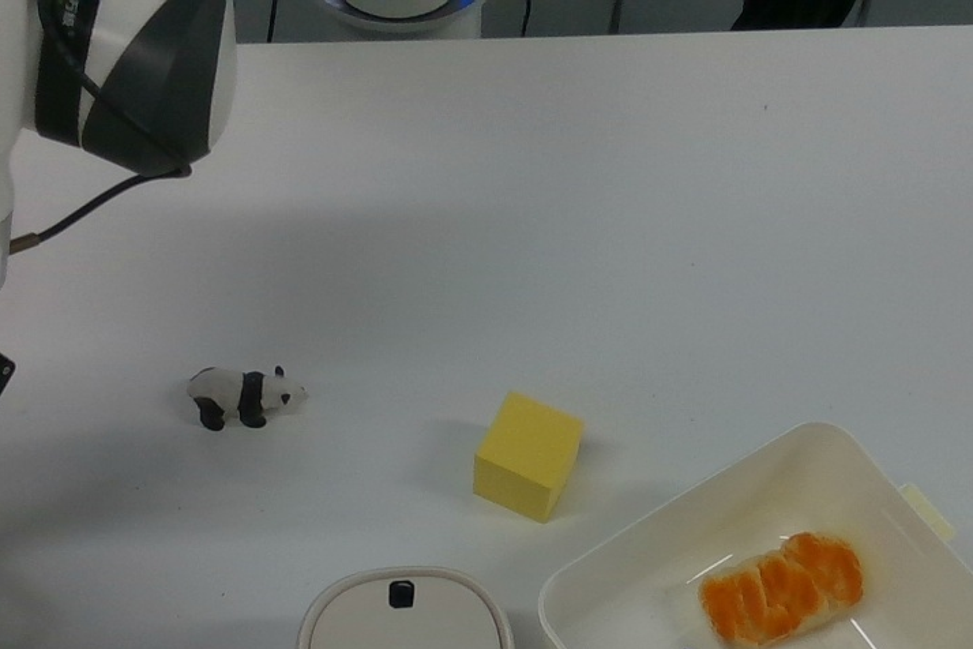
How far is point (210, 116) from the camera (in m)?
0.62
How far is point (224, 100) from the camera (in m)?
0.62
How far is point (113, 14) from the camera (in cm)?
58.9
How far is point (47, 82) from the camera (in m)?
0.59
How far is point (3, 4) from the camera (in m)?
0.51
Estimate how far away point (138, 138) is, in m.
0.61
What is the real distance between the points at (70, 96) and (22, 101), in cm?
4.8
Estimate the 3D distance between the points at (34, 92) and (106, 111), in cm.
3.5
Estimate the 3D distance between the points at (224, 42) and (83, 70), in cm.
7.1
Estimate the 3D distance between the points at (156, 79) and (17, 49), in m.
0.08
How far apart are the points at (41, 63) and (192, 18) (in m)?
0.08
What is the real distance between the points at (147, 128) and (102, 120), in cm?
2.2
